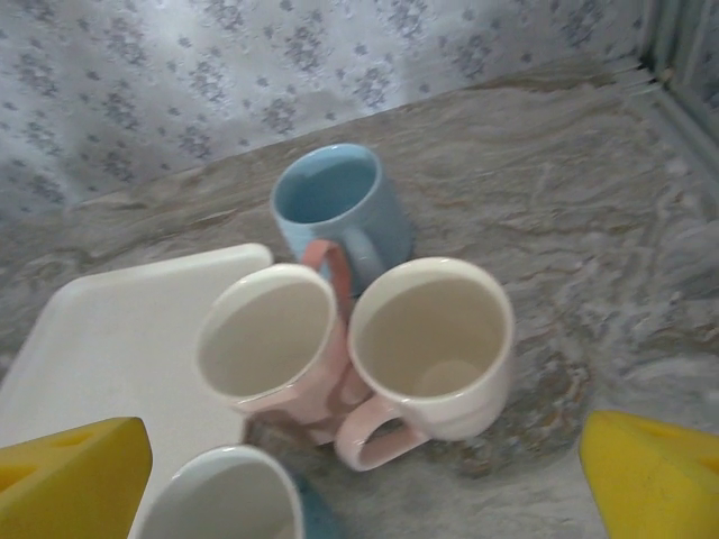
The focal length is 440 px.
In order to be centred horizontally, the blue-and-white mug at [225, 500] would have to be shifted to the right.
In the photo, the pink mug at [275, 343] appears, relative to the pink handle, more to the left.
For the pink handle versus the pink mug at [275, 343] in the camera frame, the vertical direction is down.
